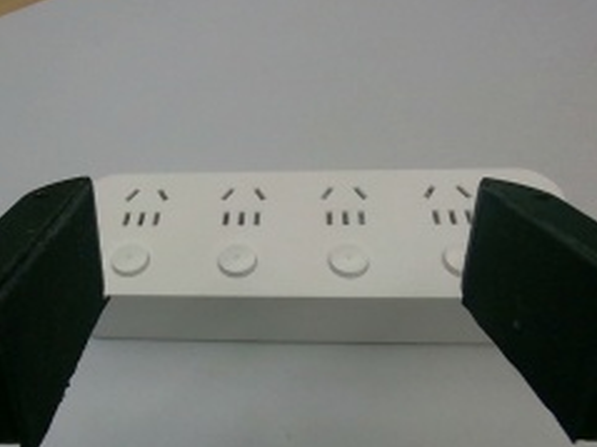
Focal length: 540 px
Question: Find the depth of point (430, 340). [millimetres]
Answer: 211 millimetres

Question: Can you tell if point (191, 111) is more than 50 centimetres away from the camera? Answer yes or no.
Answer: No

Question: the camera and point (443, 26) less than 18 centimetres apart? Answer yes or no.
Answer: No

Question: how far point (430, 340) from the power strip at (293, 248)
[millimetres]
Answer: 63 millimetres

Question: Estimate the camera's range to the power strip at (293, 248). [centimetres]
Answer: 21.1 centimetres

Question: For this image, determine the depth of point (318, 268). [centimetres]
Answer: 20.4 centimetres

